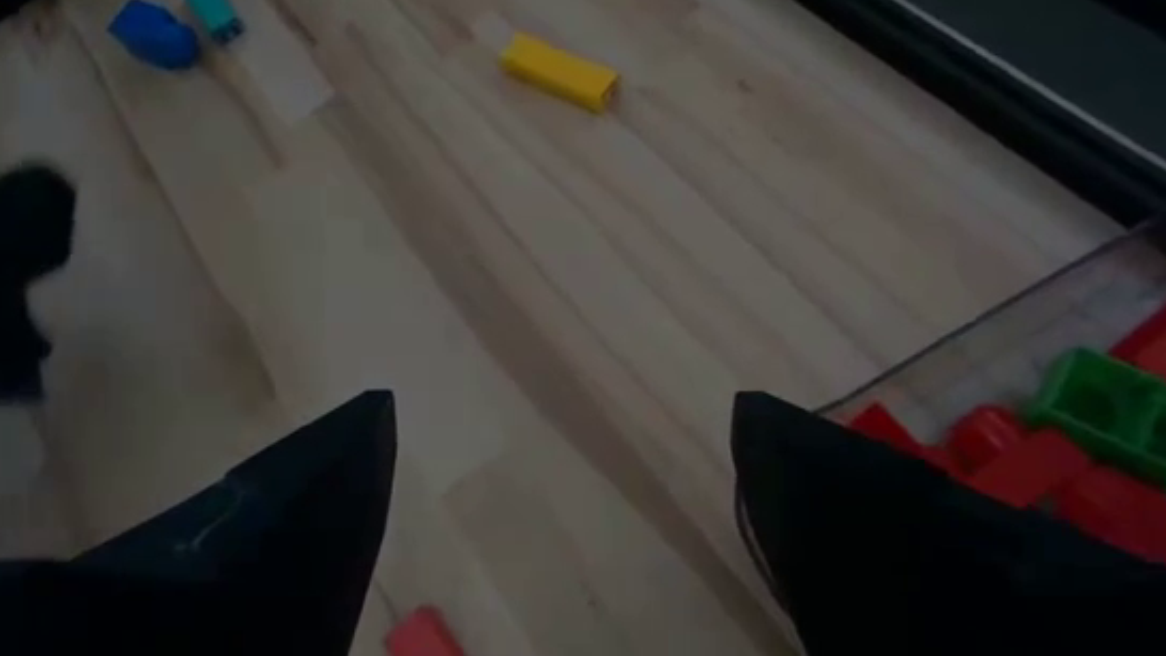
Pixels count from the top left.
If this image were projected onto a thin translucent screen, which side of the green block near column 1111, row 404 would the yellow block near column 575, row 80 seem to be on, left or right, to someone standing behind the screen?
right
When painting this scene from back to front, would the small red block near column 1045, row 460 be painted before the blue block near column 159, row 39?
no
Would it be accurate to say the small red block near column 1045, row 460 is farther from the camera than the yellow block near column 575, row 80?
no
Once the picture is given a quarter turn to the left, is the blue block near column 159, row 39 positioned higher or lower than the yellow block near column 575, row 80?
lower
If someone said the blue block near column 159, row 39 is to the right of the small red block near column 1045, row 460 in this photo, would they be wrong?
yes
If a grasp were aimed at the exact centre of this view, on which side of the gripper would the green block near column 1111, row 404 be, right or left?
right
